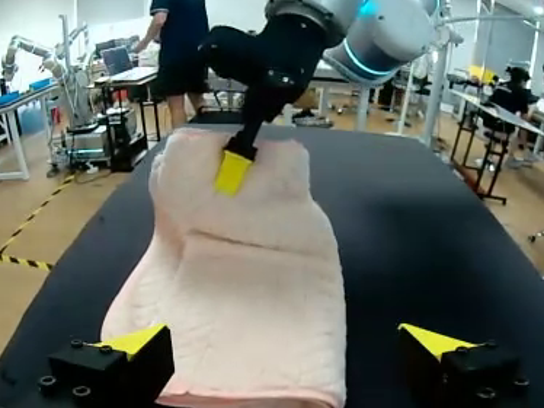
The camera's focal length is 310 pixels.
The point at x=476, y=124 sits 243.7 centimeters from the camera.
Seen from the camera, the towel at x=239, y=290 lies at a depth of 26.8 centimeters.
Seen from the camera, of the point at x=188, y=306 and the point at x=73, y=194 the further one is the point at x=73, y=194.
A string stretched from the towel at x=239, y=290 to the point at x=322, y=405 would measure 12.6 centimeters.
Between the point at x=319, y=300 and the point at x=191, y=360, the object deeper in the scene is the point at x=319, y=300.
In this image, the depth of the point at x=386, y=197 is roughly 49.5 centimeters.
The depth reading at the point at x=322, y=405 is 17.7 centimeters.
